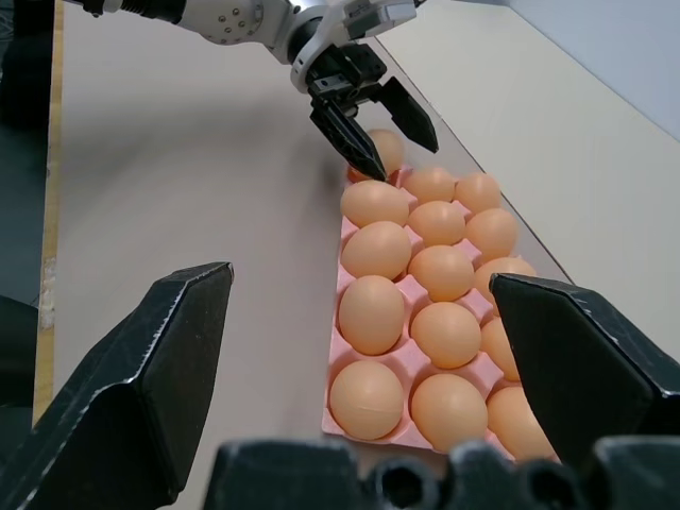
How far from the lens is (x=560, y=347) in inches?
2.94

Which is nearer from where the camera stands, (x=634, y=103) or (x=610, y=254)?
(x=610, y=254)

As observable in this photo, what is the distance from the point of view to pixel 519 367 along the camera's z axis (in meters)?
0.092

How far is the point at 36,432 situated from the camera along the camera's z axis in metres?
0.052

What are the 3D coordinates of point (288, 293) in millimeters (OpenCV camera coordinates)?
(-32, 28, 296)

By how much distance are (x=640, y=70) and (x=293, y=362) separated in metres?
0.677

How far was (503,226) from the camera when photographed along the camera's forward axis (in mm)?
317

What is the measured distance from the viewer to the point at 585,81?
0.688 m

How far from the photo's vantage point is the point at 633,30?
61.0cm

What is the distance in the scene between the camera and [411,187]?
34.7 cm

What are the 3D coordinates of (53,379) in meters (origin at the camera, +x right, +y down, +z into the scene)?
(-0.153, 0.069, 0.226)

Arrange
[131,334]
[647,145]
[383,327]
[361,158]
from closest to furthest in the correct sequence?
[131,334]
[383,327]
[361,158]
[647,145]

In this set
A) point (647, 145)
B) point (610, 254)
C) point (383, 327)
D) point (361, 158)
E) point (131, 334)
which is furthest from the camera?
point (647, 145)

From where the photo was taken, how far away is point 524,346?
8.9 cm

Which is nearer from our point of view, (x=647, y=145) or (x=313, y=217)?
(x=313, y=217)

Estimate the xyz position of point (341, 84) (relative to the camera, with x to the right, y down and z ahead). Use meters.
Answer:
(0.005, -0.127, 0.316)

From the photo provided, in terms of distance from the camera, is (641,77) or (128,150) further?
(641,77)

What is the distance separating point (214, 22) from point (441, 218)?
0.230 metres

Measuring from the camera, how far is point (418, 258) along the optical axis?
291 mm

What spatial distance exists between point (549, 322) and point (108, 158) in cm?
36.4

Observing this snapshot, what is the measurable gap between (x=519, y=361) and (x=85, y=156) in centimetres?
36.7

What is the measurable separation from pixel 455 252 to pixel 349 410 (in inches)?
5.22

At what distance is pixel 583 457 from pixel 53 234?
0.326m
